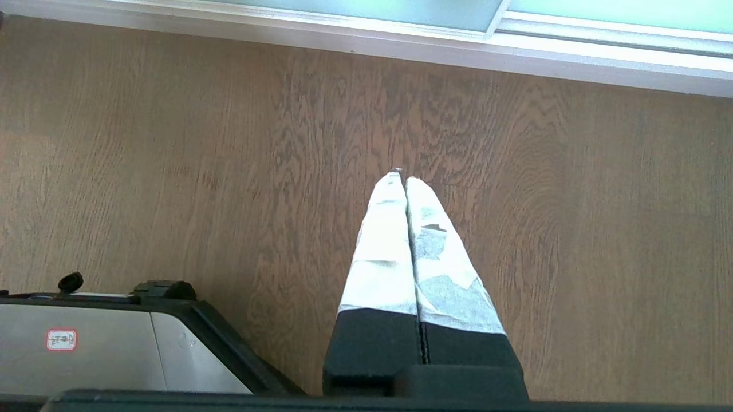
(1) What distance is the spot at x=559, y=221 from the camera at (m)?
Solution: 0.663 metres
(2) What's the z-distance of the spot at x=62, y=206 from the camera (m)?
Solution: 0.677 metres
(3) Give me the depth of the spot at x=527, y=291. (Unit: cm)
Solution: 65.3 centimetres
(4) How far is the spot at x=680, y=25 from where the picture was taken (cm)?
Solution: 57.2 centimetres
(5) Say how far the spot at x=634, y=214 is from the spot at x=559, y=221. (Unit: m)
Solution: 0.141 metres
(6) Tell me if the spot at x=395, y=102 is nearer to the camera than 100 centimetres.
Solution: yes
